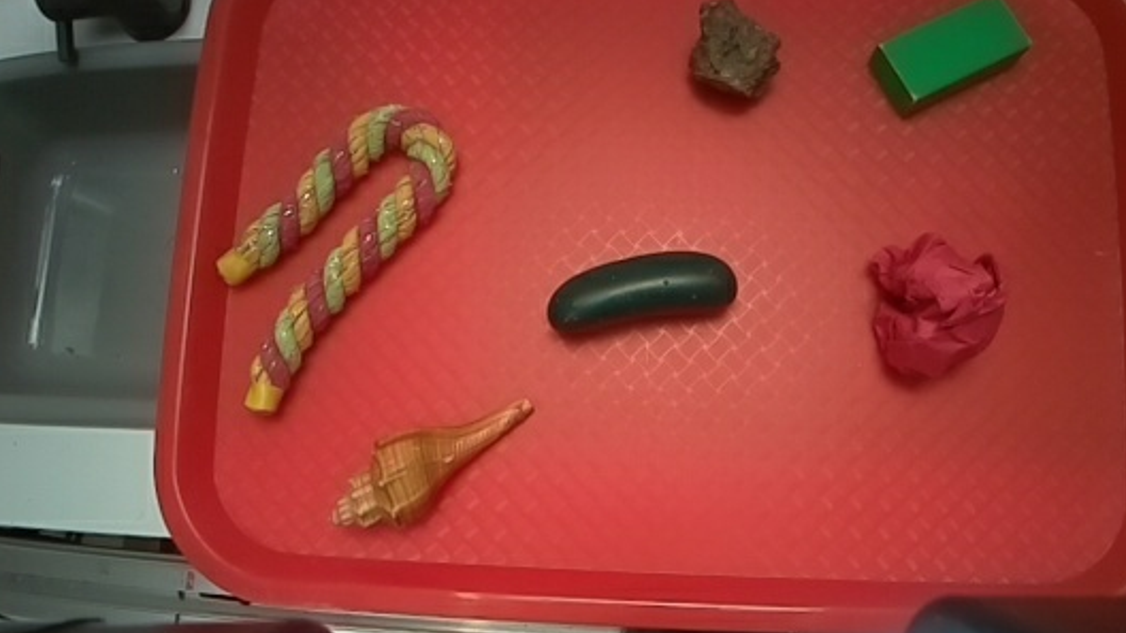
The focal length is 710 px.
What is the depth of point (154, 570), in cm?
28.9
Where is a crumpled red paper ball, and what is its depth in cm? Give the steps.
Location: (935, 307)
Edge pixels: (932, 234), (942, 375)
Apparent size = √((942 − 932)² + (375 − 234)²) = 141 px
Actual size ≈ 5.4 cm
Depth = focal length × actual size / apparent size = 710 × 5.4 / 141 = 27.2 cm
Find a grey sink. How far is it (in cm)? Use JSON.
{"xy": [54, 254], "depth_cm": 30.6}
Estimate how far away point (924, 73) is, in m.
0.28
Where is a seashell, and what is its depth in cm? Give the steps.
Location: (425, 465)
Edge pixels: (406, 433), (449, 480)
Apparent size = √((449 − 406)² + (480 − 433)²) = 64 px
Actual size ≈ 2.5 cm
Depth = focal length × actual size / apparent size = 710 × 2.5 / 64 = 27.7 cm
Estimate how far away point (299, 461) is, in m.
0.29
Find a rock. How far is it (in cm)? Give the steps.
Location: (734, 50)
Edge pixels: (727, 98), (744, 12)
Apparent size = √((744 − 727)² + (98 − 12)²) = 88 px
Actual size ≈ 3.5 cm
Depth = focal length × actual size / apparent size = 710 × 3.5 / 88 = 28.2 cm
